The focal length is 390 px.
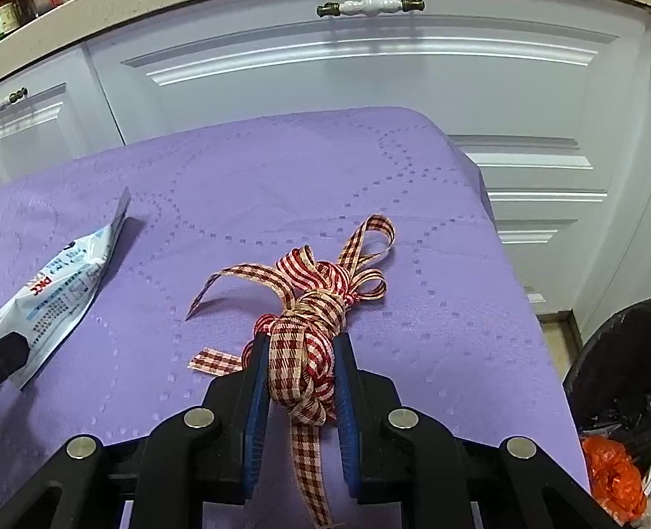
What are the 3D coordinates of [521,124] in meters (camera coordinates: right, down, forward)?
(0.271, -0.188, 0.455)

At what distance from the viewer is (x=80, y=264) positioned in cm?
18.1

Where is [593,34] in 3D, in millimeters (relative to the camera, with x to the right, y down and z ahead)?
(350, -287, 338)

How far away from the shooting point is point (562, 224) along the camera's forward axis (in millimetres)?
569

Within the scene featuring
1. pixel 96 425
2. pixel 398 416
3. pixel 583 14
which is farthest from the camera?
pixel 583 14

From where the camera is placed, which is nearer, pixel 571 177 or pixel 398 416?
pixel 398 416

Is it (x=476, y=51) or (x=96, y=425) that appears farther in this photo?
(x=476, y=51)

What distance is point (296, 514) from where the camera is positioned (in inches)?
4.24

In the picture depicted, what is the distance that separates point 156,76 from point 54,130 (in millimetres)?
223

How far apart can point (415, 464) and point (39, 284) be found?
7.77 inches

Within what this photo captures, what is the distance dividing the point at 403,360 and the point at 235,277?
91 millimetres

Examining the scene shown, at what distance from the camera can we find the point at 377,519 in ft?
0.342

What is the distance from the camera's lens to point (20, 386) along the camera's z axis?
148 millimetres

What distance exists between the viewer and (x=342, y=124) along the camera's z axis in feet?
0.963

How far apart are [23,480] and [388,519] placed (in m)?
0.157

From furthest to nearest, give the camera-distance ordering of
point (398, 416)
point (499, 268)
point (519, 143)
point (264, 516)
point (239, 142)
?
point (519, 143) → point (239, 142) → point (499, 268) → point (264, 516) → point (398, 416)

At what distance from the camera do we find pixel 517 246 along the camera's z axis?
0.616 metres

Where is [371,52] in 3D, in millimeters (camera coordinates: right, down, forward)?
(58, -253, 412)

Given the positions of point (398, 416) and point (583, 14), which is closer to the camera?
point (398, 416)

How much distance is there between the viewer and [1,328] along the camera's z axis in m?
0.143

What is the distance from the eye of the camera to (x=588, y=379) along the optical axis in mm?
237

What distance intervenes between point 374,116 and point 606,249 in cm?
56.4

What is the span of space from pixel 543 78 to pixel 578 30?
0.087 metres
